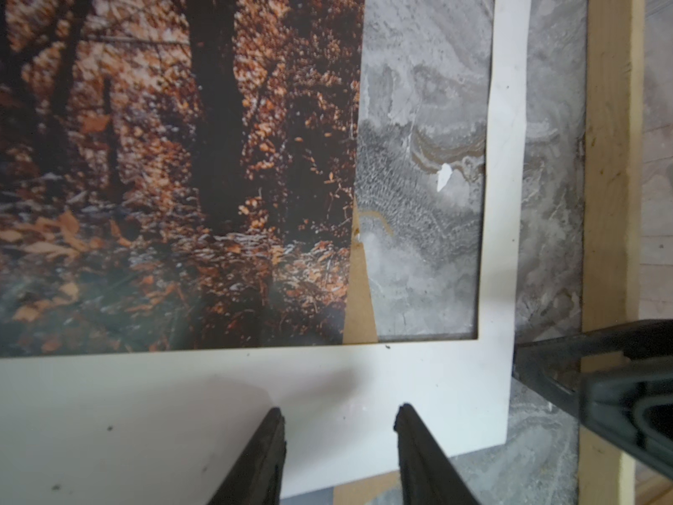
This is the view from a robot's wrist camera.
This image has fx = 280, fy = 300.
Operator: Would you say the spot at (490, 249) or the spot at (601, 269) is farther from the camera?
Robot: the spot at (601, 269)
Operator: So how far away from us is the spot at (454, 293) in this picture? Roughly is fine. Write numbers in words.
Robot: five inches
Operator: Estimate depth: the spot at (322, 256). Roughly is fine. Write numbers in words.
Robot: four inches
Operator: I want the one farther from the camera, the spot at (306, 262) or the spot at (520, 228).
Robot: the spot at (520, 228)
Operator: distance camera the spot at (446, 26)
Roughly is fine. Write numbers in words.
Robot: five inches
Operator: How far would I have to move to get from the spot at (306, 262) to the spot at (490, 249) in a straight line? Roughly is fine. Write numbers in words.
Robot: four inches
